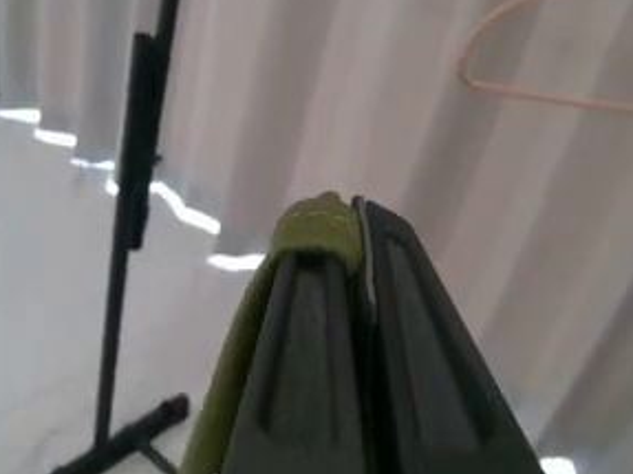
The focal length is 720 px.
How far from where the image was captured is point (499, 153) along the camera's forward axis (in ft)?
4.207

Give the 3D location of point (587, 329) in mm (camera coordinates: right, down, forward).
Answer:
(469, 160, 1253)

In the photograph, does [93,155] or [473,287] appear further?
[93,155]

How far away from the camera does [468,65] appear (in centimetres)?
125.2

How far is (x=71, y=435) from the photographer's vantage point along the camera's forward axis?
1.209 m

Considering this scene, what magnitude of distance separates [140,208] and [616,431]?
3.005 ft

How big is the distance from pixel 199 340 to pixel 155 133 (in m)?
0.689

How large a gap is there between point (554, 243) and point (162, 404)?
2.454 feet

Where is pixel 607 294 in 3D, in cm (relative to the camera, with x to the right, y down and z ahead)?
(48.9, 9.6, 121.9)

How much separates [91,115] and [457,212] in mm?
1004

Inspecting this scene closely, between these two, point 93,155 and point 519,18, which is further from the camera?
point 93,155

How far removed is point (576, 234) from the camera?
1.243m

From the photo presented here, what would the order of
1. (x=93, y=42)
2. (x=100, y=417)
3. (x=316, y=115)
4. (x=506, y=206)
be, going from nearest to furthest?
(x=100, y=417) → (x=506, y=206) → (x=316, y=115) → (x=93, y=42)

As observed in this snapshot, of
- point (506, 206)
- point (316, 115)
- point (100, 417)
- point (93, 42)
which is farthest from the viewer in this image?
point (93, 42)

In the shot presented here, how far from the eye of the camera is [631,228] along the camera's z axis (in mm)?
1176

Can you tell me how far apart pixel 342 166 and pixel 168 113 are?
20.46 inches

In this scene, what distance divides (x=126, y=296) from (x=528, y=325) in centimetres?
82.1

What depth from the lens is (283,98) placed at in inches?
59.70

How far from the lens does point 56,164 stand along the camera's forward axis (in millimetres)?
1851

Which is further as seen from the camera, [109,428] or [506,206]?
[506,206]

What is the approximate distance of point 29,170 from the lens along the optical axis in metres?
1.800

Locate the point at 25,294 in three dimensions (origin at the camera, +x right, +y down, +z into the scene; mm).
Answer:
(-599, 118, 1457)

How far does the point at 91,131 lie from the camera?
185.7cm
